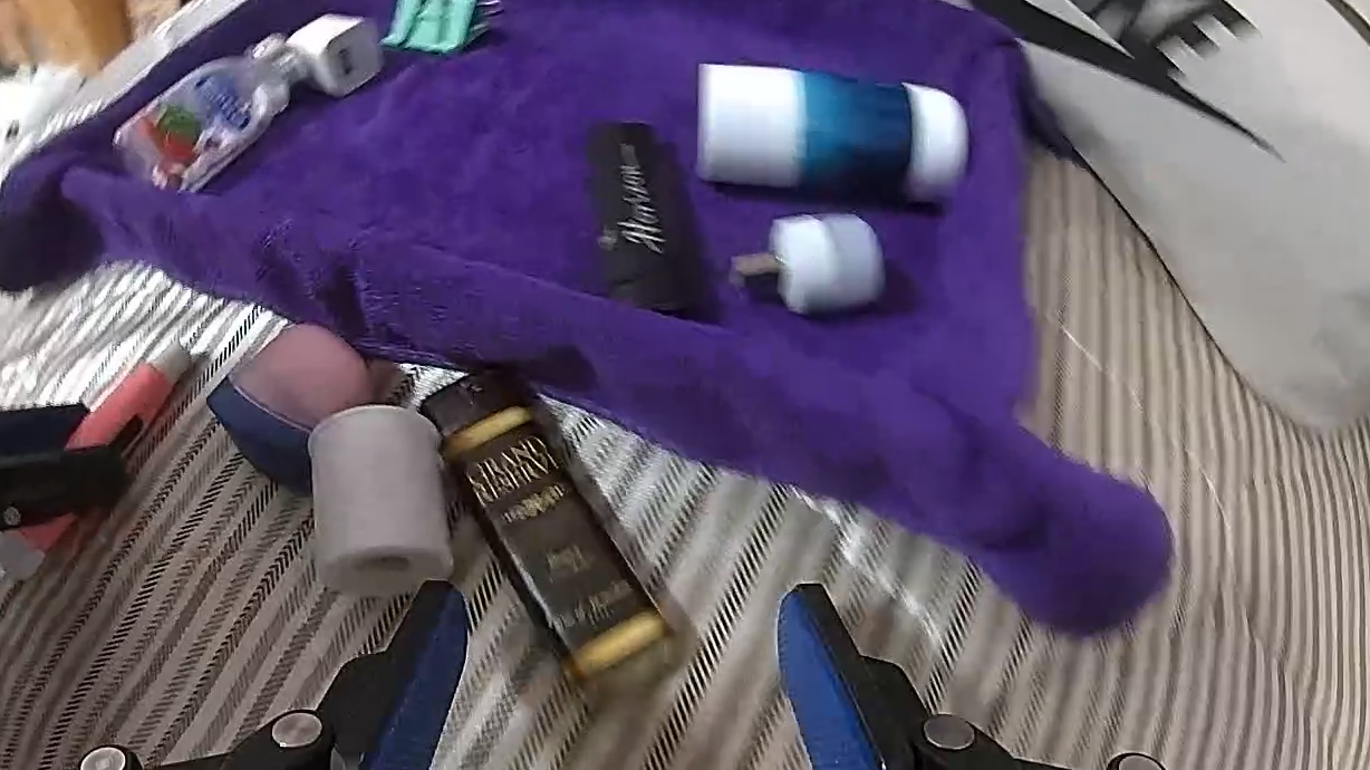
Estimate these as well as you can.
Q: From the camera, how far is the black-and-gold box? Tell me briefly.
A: That's 5.4 inches.
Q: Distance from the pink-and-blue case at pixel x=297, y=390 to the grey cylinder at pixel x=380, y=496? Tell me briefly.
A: Estimated: 1.6 inches.
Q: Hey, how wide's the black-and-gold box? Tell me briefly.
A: About 0.9 inches, judging by the image.
